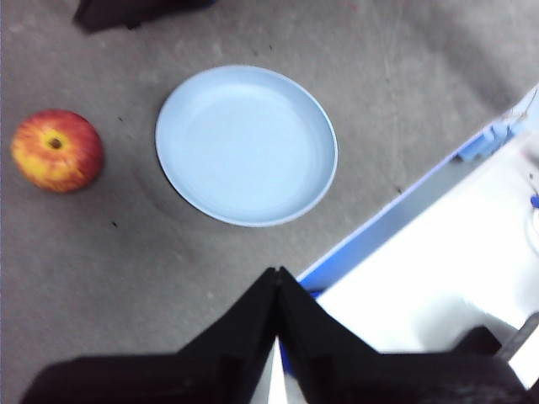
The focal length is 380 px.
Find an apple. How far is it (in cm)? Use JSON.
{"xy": [56, 149], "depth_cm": 35.6}
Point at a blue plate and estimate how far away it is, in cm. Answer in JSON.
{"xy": [246, 142], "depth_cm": 43.9}
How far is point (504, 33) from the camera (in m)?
0.602
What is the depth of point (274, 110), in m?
0.463
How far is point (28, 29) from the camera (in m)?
0.447
